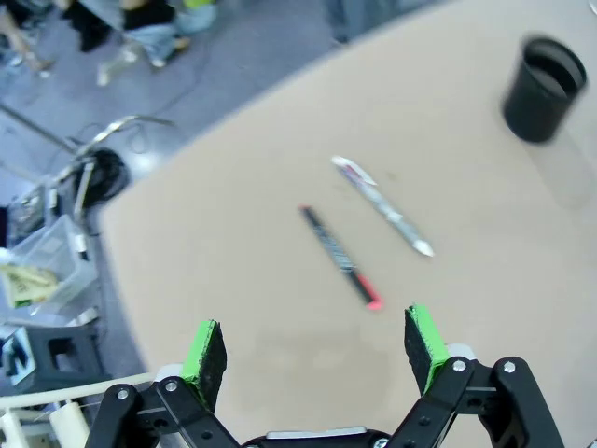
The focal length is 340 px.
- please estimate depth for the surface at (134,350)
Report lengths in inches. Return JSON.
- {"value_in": 54.0}
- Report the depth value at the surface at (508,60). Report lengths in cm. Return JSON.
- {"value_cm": 35.3}
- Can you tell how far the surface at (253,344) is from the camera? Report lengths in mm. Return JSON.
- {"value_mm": 349}
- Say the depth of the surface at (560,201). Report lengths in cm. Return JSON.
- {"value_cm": 30.0}
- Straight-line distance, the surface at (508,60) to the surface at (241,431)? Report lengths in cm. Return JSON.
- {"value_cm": 57.2}
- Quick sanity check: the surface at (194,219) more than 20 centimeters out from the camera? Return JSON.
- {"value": true}
